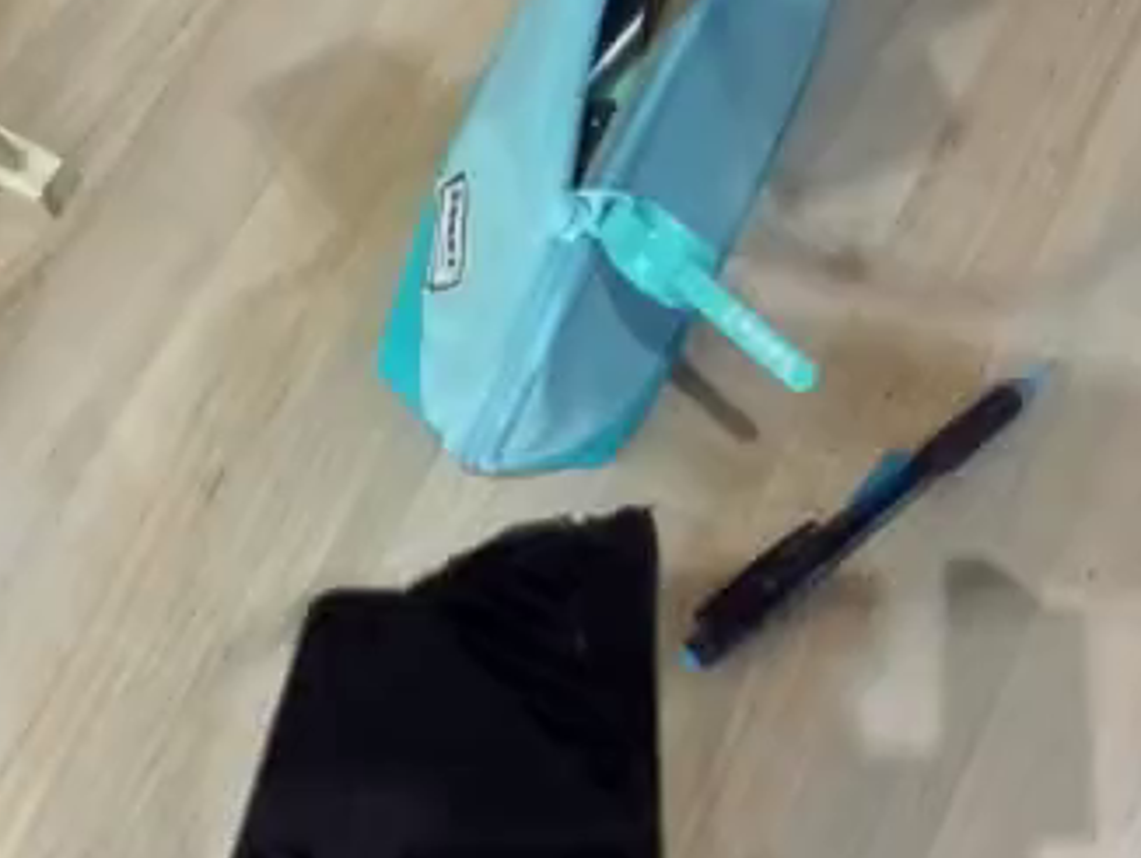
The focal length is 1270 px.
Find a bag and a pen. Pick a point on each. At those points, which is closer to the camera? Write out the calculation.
Bag: at (600, 190), depth ≈ 29.9 cm
Pen: at (866, 516), depth ≈ 38.3 cm
Compare the depths: 29.9 < 38.3
Closer to the camera: bag
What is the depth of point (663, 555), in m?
0.385
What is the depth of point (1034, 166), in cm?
41.6
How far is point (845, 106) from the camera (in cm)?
41.8
